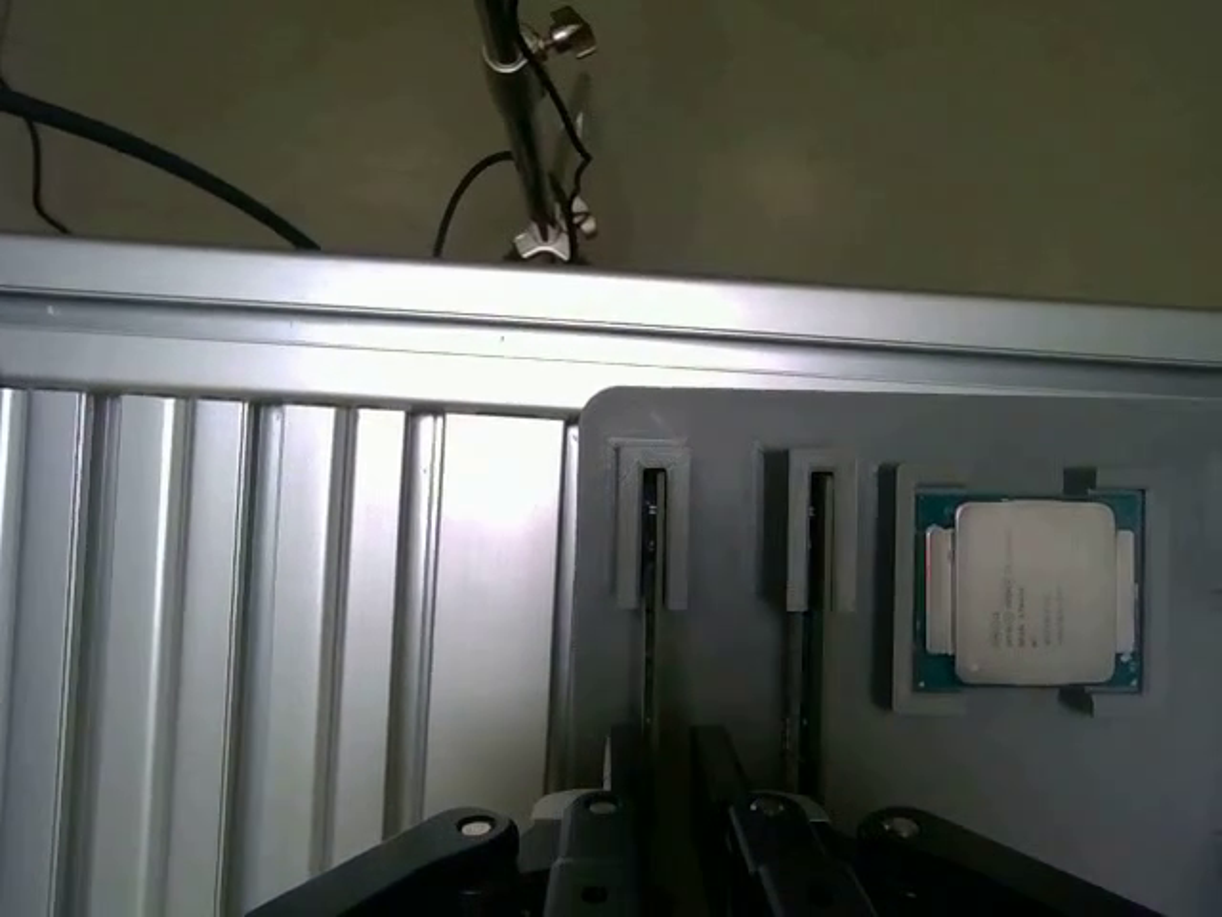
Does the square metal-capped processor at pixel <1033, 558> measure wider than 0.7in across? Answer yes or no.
Yes
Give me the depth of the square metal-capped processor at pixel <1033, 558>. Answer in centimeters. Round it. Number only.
17
